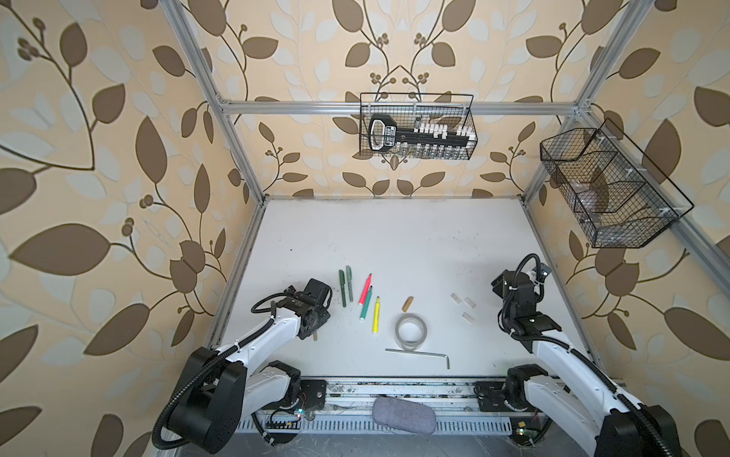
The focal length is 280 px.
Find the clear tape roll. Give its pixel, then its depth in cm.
(411, 331), 86.3 cm
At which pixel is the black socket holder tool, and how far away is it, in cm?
(384, 135), 85.2 cm
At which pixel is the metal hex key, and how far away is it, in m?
(420, 353), 0.825 m
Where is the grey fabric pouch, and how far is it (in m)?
(399, 414), 0.694 m
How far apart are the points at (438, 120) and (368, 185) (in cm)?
40.0
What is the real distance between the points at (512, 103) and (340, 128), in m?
0.590
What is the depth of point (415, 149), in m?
0.882
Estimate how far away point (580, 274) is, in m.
0.950
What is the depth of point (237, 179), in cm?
112.0
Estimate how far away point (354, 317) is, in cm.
89.6
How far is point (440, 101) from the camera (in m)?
0.932
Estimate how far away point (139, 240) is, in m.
0.644
